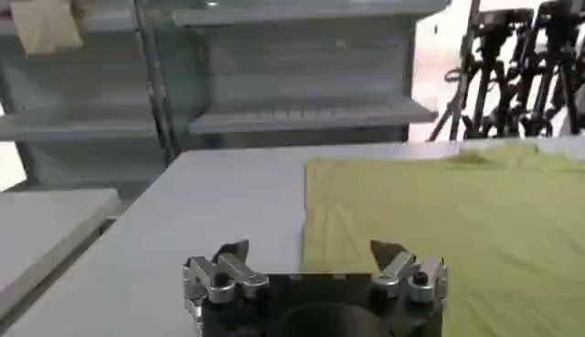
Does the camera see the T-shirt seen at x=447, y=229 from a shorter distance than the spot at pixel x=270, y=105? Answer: yes
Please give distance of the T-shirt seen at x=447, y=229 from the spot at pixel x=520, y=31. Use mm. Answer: 1037mm
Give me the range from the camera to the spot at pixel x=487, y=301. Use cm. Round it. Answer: 26cm
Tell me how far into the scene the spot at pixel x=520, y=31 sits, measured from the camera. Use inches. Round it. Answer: 40in
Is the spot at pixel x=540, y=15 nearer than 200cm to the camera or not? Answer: yes
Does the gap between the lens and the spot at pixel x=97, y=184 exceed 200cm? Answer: no
